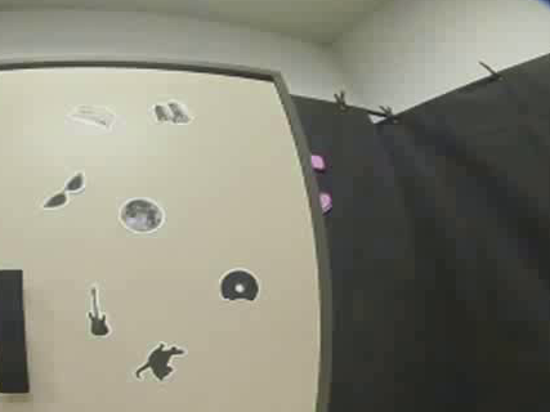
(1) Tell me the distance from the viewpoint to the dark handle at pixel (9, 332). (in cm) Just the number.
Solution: 27.5
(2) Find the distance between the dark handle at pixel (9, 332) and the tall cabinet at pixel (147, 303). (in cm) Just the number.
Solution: 14.0
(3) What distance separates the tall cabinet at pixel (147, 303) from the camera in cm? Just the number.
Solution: 35.4
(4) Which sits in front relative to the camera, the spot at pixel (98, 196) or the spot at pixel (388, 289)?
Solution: spot at pixel (98, 196)
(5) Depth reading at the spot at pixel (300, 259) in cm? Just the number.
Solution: 44.1
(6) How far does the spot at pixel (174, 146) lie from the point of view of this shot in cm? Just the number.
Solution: 41.9
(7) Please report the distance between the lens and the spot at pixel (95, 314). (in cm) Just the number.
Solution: 32.8
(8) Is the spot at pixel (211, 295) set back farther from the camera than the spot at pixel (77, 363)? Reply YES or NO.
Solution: YES
